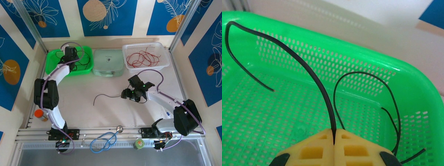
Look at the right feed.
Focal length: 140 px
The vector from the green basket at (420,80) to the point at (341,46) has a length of 5.3 inches.
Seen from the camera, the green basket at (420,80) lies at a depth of 8.8 inches.
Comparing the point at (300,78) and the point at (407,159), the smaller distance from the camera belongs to the point at (407,159).
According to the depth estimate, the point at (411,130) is 8.7 inches from the camera.
